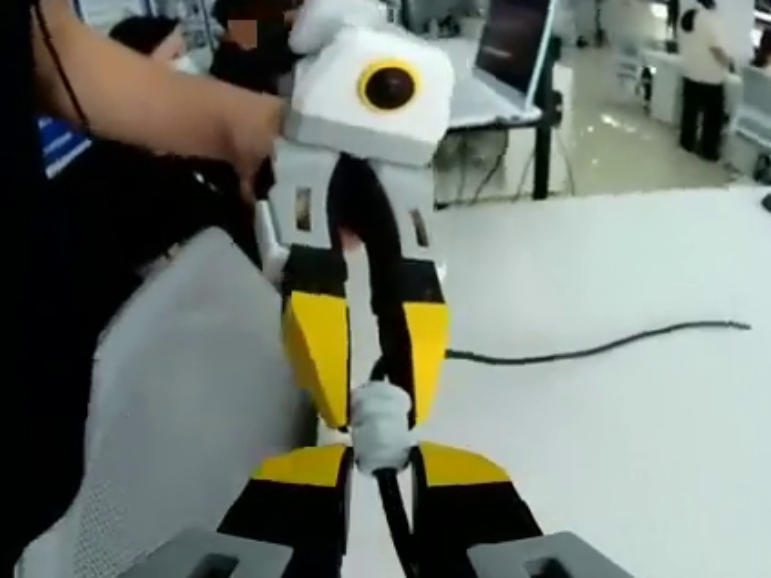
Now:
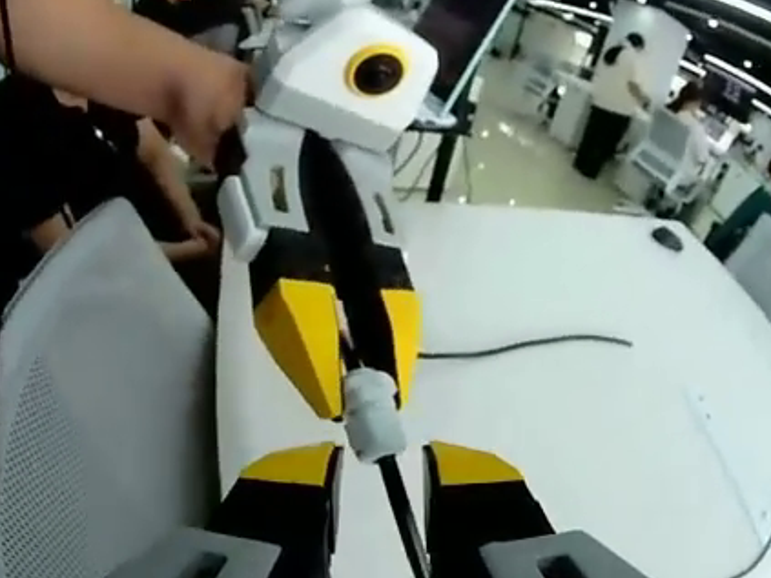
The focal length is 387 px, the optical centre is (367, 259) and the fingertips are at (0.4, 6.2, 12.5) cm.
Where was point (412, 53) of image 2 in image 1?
[419, 63]
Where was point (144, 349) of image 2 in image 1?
[242, 368]
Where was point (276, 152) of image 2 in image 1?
[305, 176]
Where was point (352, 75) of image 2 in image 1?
[364, 94]
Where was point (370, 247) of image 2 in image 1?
[399, 261]
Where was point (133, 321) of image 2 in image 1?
[231, 344]
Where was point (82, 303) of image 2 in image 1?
[177, 329]
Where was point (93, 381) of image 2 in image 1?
[189, 400]
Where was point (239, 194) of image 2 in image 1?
[266, 216]
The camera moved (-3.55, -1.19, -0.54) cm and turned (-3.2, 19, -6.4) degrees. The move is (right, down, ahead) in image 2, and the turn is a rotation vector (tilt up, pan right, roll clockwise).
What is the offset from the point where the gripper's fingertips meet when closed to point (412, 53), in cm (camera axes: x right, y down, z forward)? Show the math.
Same point in image 1: (419, 63)
Lens distortion: noticeable, but triangulation still works here
Corrected for the turn = (419, 63) rotated by (3.2, -19, 6.4) degrees = (313, 35)
Disparity in x = 313 - 412 = -99 px
Pixels from centre = 313 - 367 = -54 px
Depth = (focal length * move right - pixels from centre * move ahead) / disparity = (387 * (-3.55) - (-54) * (-0.54)) / (-99) = (-1373.85 - 29.16) / (-99) = -1403.01 / (-99) = 14.2 cm
Right of the camera: about 1.9 cm
Down from the camera: about -8.5 cm
From the fingertips = (right, down, depth) - fingertips = (1.9, -8.5, 14.2) - (0.4, 6.2, 12.5) = (1.5, -14.7, 1.7) cm
Would the fingertips close on that exact spot? no
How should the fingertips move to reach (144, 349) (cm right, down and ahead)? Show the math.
Same point in image 1: (242, 368)
Lens distortion: too large to triangulate
Depth by eye: about 27.8 cm
Right of the camera: about -18.6 cm
Down from the camera: about 7.5 cm
From the fingertips = (right, down, depth) - fingertips = (-18.6, 7.5, 27.8) - (0.4, 6.2, 12.5) = (-19.0, 1.3, 15.3) cm
Would the fingertips close on that exact spot? no
